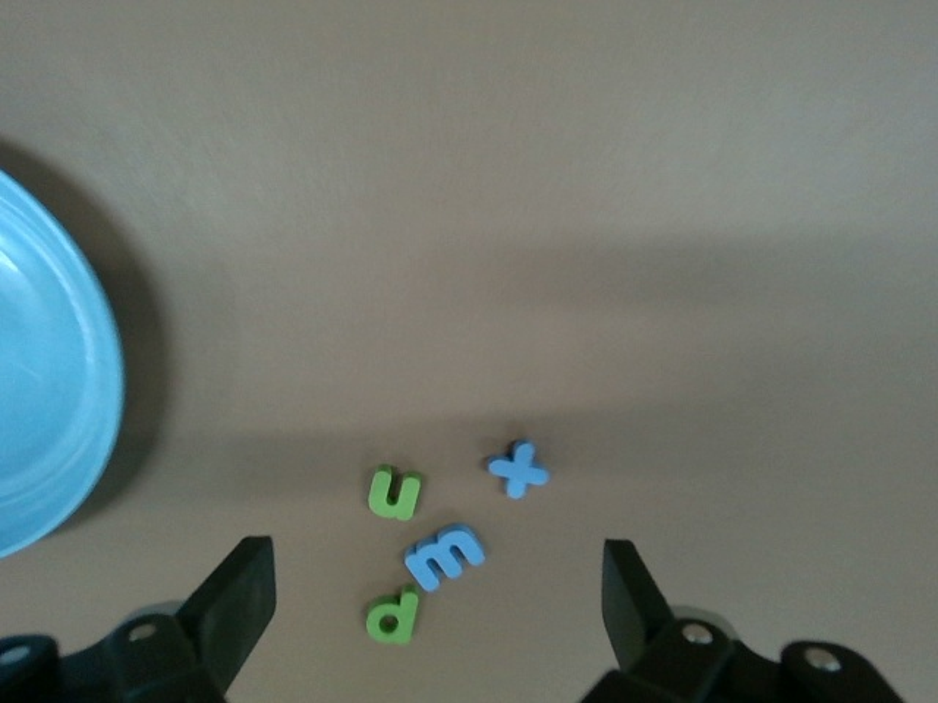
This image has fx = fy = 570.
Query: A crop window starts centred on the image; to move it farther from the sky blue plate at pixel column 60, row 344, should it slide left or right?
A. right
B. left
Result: A.
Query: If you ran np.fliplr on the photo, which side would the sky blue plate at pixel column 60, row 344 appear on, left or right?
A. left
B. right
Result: B.
